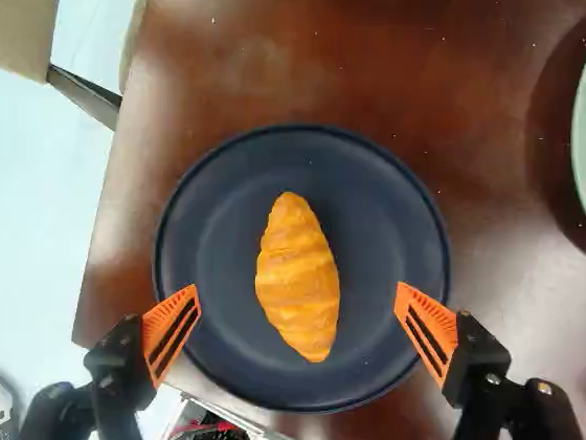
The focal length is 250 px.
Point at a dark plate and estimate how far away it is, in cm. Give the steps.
Position in the image: (381, 232)
Opposite edges: (240, 396), (359, 138)
Size in pixels = sqrt((359 - 240)^2 + (396 - 138)^2) = 284 px
Physical size: about 25.4 cm
Depth = focal length * physical size / size in pixels = 250 * 25.4 / 284 = 22.4 cm
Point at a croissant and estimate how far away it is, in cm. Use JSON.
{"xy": [299, 278], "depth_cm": 18.2}
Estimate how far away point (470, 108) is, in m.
0.193
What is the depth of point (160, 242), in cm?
22.3
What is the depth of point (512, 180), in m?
0.199
